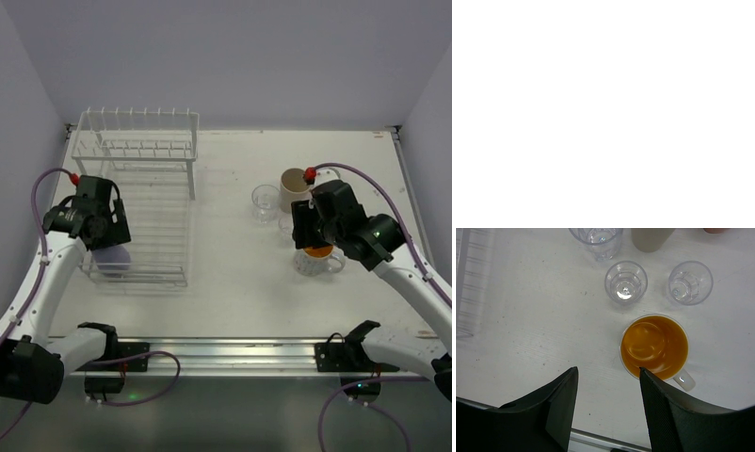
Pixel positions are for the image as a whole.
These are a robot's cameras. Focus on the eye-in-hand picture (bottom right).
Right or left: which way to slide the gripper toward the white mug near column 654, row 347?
Right.
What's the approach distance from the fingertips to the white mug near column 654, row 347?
12.5cm.
